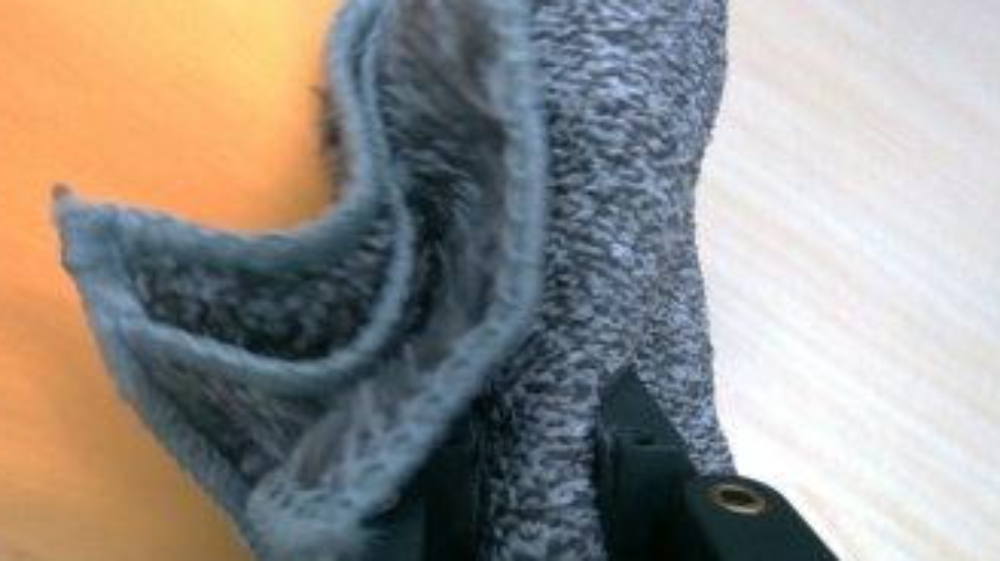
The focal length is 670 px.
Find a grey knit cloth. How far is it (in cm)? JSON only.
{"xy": [544, 260], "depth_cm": 8.8}
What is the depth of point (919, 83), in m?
0.30
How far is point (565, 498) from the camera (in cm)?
7.8
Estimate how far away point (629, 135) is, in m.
0.09
